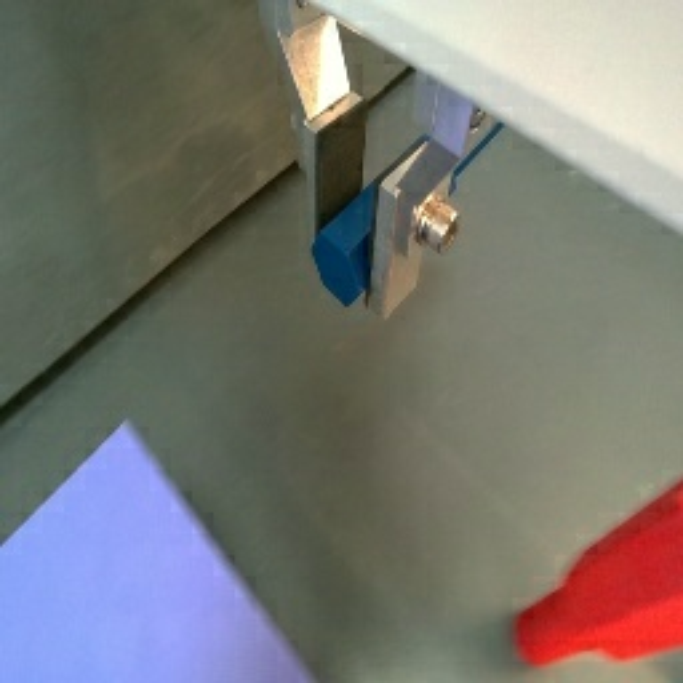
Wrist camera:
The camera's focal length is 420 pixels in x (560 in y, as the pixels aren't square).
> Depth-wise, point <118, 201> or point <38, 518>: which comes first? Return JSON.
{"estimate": "point <38, 518>"}
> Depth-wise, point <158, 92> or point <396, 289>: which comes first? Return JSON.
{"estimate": "point <396, 289>"}
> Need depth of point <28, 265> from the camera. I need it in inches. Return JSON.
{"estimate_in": 7.3}
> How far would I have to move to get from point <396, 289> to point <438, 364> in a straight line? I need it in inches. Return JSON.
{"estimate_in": 3.2}
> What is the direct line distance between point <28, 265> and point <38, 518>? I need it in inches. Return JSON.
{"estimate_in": 4.3}
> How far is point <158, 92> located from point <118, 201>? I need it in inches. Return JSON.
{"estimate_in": 1.9}
